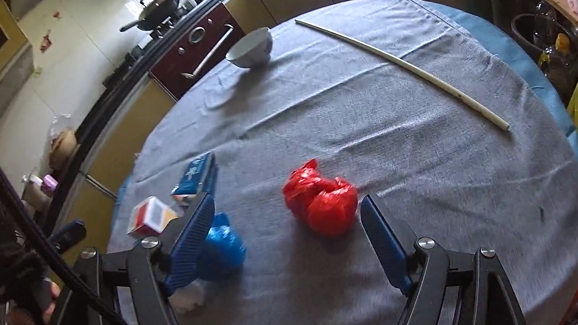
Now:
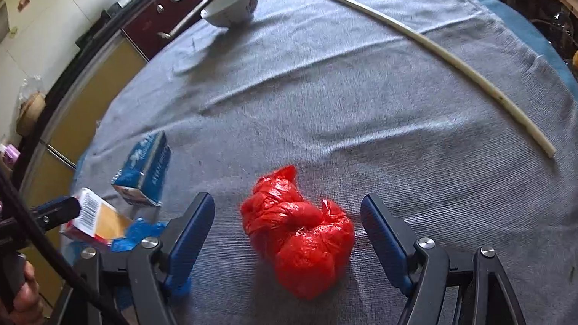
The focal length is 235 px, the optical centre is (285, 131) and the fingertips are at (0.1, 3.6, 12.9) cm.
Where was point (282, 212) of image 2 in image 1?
[310, 182]
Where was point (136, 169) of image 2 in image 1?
[194, 180]
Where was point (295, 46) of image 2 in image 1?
[308, 79]
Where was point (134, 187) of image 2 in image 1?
[194, 193]
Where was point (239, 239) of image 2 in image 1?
[281, 218]
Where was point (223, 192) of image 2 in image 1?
[265, 190]
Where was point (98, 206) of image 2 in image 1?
[163, 210]
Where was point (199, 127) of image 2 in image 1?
[240, 148]
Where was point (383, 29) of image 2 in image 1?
[373, 59]
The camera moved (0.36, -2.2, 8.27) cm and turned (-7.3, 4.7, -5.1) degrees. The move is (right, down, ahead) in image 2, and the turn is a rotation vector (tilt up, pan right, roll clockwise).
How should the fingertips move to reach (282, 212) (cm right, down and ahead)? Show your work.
In image 1: (310, 182)
Lens distortion: small
Corrected for the turn = (310, 182) rotated by (7.3, -4.7, 5.1) degrees = (287, 152)
Parallax in y = 152 - 212 = -60 px
Pixels from centre = 152 - 131 = 21 px
Depth = (focal length * move down - pixels from centre * move ahead) / parallax = (235 * (-2.2) - 21 * 8.27) / (-60) = (-517 - 173.67) / (-60) = -690.67 / (-60) = 11.5 cm
Right of the camera = (x - centre x) * depth / focal length = (282 - 285) * 11.5 / 235 = -0.1 cm
Down from the camera = (y - centre y) * depth / focal length = (212 - 131) * 11.5 / 235 = 4.0 cm
From the fingertips = (right, down, depth) - fingertips = (-0.1, 4.0, 11.5) - (0.1, 3.6, 12.9) = (-0.2, 0.4, -1.4) cm
If I closed now, would that point be between the fingertips? yes
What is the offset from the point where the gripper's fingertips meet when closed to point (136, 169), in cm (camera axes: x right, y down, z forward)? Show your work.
In image 1: (194, 180)
Lens distortion: too large to triangulate
Estimated depth: about 20.6 cm
Right of the camera: about -15.4 cm
Down from the camera: about 3.9 cm
From the fingertips = (right, down, depth) - fingertips = (-15.4, 3.9, 20.6) - (0.1, 3.6, 12.9) = (-15.5, 0.3, 7.7) cm
If I closed now, would that point be between the fingertips? no
